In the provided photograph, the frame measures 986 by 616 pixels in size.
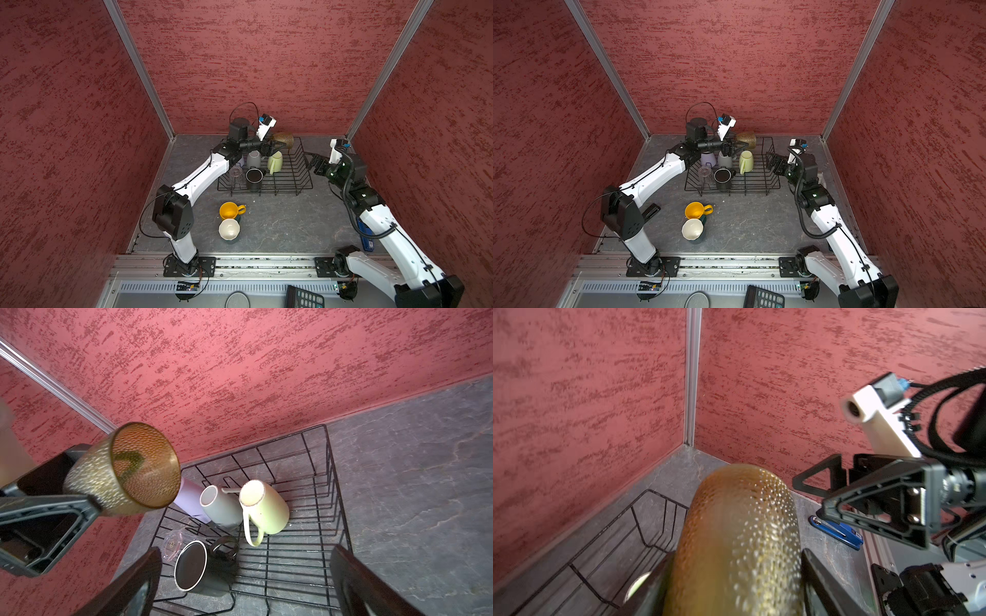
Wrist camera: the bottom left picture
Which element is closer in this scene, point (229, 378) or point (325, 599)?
point (325, 599)

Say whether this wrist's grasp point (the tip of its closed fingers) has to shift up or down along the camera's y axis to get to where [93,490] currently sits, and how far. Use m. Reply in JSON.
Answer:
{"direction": "up", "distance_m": 0.029}

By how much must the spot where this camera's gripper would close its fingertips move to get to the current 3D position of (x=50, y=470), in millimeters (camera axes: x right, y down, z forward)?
(-190, -40, 74)

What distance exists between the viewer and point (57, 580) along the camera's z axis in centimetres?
55.7

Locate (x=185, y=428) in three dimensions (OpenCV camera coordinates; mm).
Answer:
(-229, -110, 684)

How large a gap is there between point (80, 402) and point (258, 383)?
692mm

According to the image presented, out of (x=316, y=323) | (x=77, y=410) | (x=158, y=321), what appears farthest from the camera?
(x=77, y=410)

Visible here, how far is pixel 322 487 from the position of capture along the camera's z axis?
0.408 metres

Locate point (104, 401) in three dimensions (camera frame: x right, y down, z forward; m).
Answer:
(-0.524, -0.202, 0.651)

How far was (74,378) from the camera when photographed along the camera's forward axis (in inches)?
23.30

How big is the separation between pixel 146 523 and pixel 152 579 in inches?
29.08

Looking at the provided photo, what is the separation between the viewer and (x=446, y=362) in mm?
378

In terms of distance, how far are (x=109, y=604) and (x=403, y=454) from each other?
1.586ft

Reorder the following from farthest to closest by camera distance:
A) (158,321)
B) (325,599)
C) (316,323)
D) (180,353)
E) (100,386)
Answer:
1. (100,386)
2. (180,353)
3. (158,321)
4. (316,323)
5. (325,599)

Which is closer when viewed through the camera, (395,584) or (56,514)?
(56,514)

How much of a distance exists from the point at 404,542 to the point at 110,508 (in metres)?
0.407

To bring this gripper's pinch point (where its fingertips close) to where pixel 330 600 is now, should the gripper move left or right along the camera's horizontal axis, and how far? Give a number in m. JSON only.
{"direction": "right", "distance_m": 0.146}

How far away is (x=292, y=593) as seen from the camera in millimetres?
321

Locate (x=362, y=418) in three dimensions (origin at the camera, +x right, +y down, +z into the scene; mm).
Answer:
(313, -99, 456)

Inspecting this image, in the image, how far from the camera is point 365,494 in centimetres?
35.3

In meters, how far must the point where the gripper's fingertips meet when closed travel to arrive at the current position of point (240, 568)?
0.355

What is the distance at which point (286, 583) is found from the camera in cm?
33.6

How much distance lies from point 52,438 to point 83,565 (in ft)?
1.415

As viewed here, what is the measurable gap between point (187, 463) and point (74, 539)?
68.3 centimetres

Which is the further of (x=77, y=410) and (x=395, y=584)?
(x=77, y=410)

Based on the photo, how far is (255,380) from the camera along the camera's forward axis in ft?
1.572

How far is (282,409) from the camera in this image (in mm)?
534
